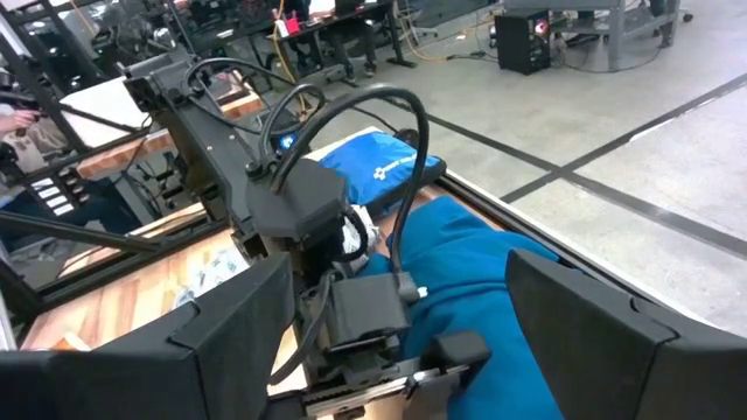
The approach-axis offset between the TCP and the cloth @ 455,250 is 262 millimeters.
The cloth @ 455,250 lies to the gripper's right.
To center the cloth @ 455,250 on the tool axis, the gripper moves 76 millimeters to the right and 124 millimeters down.
